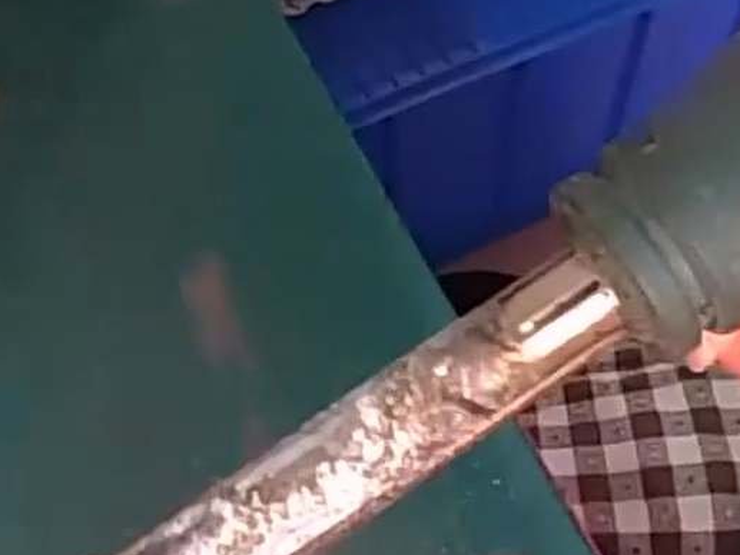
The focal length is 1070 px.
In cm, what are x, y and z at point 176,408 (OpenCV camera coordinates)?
(-4.1, 2.8, 22.6)

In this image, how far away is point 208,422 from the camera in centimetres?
22.4

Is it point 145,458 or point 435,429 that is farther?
point 145,458

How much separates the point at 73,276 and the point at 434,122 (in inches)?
27.48

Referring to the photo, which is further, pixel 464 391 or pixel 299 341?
pixel 299 341

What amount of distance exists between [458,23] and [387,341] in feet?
2.364

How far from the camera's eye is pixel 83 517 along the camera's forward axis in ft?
0.699

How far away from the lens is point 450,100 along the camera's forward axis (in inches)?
35.38

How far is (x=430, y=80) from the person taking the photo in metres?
0.865

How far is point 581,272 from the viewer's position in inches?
5.30

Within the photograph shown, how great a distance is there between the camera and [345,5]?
918 millimetres

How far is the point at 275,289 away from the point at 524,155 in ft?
2.453

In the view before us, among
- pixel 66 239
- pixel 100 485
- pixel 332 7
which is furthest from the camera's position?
pixel 332 7

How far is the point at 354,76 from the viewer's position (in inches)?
34.89

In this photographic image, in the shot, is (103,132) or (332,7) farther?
(332,7)

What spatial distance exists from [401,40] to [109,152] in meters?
0.676

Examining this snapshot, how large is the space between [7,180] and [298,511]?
15.0cm

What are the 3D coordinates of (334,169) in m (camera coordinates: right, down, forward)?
(-0.008, -0.025, 0.244)

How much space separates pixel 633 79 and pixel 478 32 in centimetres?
16.4

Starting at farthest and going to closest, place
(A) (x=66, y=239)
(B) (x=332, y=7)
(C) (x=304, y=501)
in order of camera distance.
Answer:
1. (B) (x=332, y=7)
2. (A) (x=66, y=239)
3. (C) (x=304, y=501)

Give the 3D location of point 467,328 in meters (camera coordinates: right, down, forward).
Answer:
(0.012, 0.006, 0.136)

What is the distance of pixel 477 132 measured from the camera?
3.048 feet

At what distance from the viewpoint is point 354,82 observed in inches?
34.79
